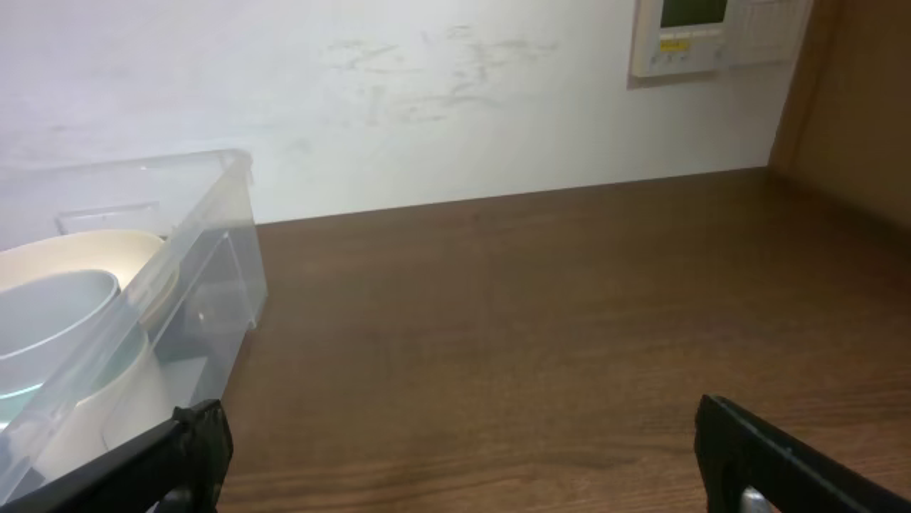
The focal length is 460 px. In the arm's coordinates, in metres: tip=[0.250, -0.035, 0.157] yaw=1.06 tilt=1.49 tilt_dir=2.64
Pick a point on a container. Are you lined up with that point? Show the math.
Container: pixel (150, 361)
Spot straight below the gripper: below the image
Offset right in the image ≈ -0.153 m
Offset up in the image ≈ 0.102 m
Image right, in the arm's axes = (cos(yaw), sin(yaw)) = (cos(1.06), sin(1.06)) = (0.489, 0.872)
Image up, in the arm's axes = (-sin(yaw), cos(yaw)) = (-0.872, 0.489)
Move = offset right * image right + offset up * image up = -0.153 * (0.489, 0.872) + 0.102 * (-0.872, 0.489) = (-0.164, -0.084) m
Goal = tip + move = (0.250, -0.035) + (-0.164, -0.084) = (0.086, -0.119) m
Distance to move = sqrt((-0.164)^2 + (-0.084)^2) = 0.184 m
Lined up (within 0.02 m)? 0.184 >= 0.02, so no
